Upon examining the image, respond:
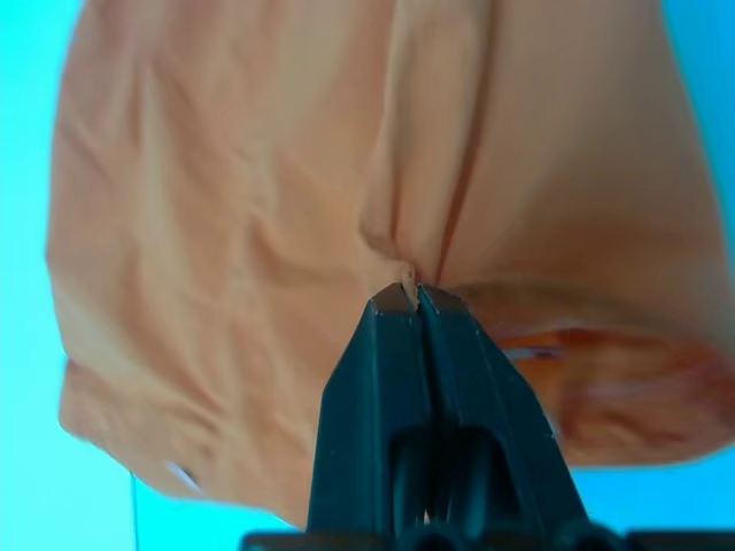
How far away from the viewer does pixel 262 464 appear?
201 millimetres

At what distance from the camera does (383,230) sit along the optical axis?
5.06 inches

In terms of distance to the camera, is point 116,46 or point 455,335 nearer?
point 455,335

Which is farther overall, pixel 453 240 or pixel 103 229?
pixel 103 229

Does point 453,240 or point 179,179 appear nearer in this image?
point 453,240

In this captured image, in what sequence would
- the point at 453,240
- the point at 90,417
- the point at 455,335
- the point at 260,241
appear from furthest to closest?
the point at 90,417
the point at 260,241
the point at 453,240
the point at 455,335

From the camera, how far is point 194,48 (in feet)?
0.689

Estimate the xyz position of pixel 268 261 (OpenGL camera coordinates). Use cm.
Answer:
(-4.1, 0.6, -18.5)

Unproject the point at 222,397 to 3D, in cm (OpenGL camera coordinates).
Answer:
(-6.8, -5.6, -20.9)

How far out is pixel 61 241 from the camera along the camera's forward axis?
0.265m

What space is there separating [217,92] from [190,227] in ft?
0.207

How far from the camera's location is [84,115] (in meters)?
0.254

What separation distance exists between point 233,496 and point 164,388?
2.51 inches

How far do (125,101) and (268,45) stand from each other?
0.102 meters

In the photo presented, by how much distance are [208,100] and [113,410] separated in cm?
17.8

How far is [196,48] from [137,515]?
27.4 cm

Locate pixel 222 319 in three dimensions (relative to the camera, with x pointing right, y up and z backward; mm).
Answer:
(-66, -19, -204)

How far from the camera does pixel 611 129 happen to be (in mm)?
138

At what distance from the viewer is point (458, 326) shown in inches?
2.91

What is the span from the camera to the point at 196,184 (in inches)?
8.28

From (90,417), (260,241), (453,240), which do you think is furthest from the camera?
(90,417)

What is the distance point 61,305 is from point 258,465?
162 millimetres

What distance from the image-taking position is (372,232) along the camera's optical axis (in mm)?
130
